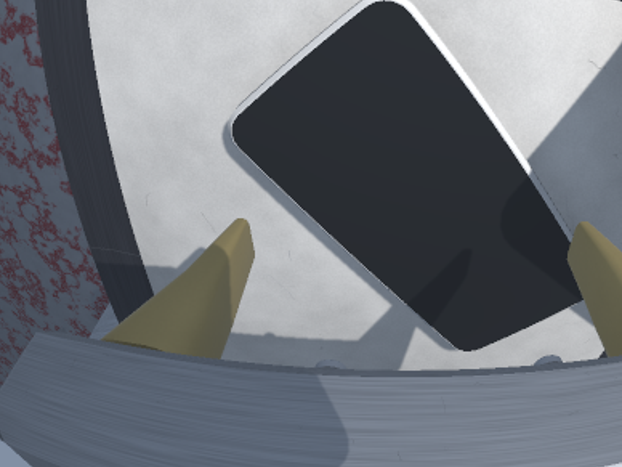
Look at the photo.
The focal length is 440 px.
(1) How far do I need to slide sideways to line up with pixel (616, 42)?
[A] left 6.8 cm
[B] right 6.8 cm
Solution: B
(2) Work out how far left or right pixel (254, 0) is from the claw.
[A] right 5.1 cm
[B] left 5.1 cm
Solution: B
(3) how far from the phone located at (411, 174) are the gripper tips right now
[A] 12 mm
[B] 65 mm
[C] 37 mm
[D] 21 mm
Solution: C
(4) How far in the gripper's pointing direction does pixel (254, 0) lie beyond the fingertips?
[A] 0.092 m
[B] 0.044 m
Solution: B
